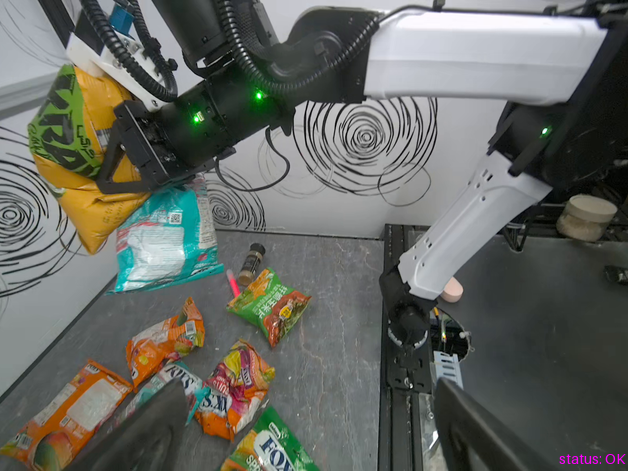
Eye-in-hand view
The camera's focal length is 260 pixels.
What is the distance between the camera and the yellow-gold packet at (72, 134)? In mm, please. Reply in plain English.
It's roughly 232 mm from the lens.

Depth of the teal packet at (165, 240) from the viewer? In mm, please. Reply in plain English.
I'd estimate 281 mm.

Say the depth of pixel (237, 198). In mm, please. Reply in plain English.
It's roughly 802 mm from the lens.

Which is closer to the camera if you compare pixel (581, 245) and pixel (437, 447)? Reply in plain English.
Going with pixel (437, 447).

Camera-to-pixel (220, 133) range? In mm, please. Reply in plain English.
237 mm, roughly.

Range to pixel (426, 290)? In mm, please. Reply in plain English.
That's 377 mm.

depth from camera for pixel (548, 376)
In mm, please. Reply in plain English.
422 mm or so.

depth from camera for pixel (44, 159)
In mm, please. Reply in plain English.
Looks like 241 mm.

